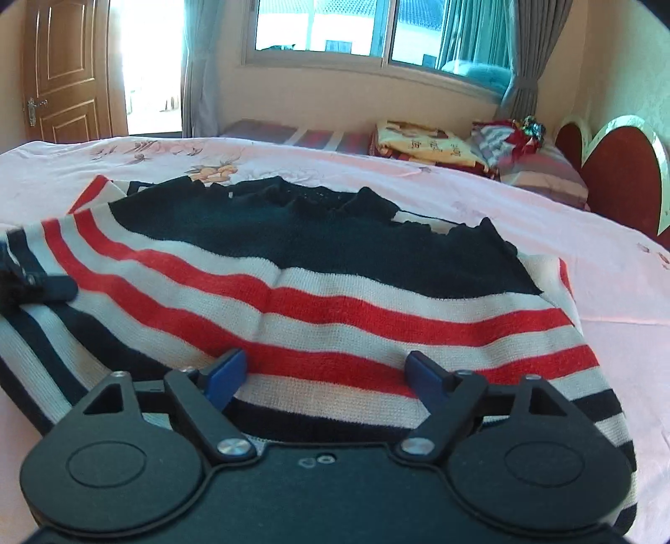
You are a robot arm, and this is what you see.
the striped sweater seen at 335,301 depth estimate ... 177 millimeters
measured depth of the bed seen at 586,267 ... 278 millimeters
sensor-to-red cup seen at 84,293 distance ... red cup not found
